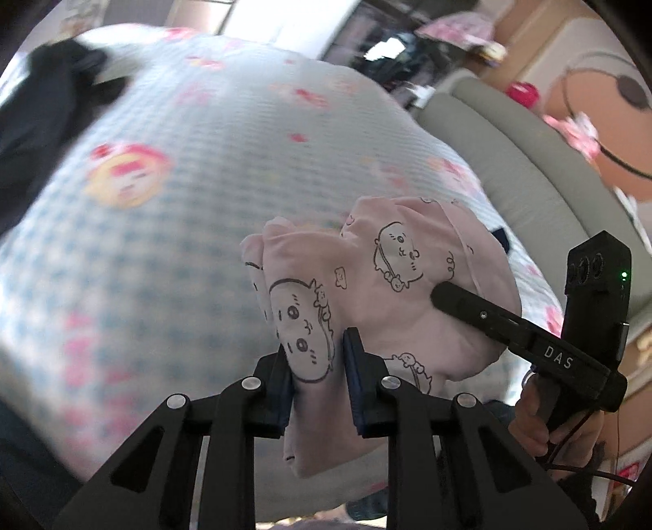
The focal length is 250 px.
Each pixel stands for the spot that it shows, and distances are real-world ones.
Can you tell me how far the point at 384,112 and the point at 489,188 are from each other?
0.483m

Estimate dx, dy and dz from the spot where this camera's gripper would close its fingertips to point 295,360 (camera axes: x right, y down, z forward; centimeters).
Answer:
(-1.0, 0.2, -3.4)

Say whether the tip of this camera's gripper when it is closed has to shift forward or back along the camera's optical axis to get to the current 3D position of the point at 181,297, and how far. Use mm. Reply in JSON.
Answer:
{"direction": "forward", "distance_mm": 53}

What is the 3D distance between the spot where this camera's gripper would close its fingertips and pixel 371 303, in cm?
3.4

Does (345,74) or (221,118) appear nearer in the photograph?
(221,118)

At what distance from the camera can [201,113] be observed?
346mm

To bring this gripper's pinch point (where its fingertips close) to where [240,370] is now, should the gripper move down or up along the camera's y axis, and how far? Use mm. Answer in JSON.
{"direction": "down", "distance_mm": 42}

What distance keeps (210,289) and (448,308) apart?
183 millimetres

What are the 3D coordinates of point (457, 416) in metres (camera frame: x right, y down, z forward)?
(0.042, 0.045, 0.059)

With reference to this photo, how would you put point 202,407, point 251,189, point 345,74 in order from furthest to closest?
1. point 345,74
2. point 251,189
3. point 202,407

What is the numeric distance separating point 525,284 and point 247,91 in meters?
0.780

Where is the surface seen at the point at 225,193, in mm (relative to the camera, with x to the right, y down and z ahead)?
(-111, -89, 270)

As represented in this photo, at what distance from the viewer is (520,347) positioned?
102mm

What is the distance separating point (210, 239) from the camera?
8.95 inches

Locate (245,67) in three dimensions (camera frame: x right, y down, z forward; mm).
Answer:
(-225, -606, 551)

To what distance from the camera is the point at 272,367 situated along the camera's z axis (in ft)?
0.300

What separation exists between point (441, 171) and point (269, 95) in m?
0.514

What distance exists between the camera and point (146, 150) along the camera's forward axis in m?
0.244

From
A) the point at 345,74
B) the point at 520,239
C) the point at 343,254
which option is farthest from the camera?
the point at 345,74

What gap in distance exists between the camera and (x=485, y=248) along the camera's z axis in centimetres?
14.5

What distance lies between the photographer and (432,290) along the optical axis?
14.7cm

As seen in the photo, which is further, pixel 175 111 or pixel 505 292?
pixel 175 111

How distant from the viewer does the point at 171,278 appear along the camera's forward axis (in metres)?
0.187

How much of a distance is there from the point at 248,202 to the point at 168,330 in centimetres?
17.3

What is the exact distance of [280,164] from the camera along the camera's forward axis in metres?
0.353

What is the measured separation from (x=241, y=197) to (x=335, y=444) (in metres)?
0.264

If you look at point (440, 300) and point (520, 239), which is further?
point (520, 239)
